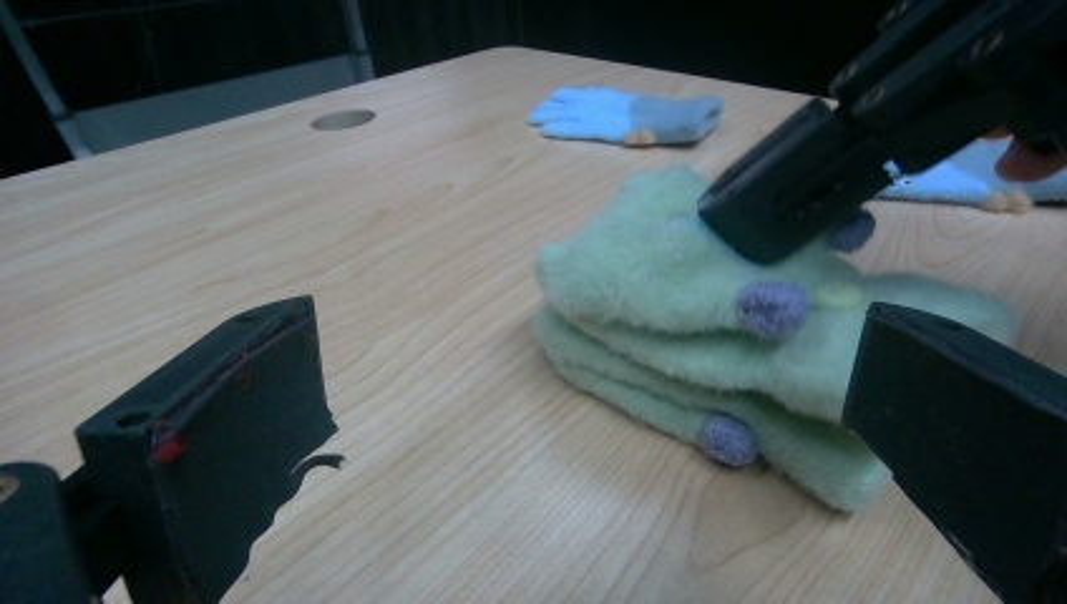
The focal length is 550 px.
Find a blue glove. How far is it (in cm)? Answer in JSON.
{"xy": [587, 114], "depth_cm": 37.5}
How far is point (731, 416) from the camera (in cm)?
15.0
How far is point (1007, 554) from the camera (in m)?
0.063
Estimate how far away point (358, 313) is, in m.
0.219
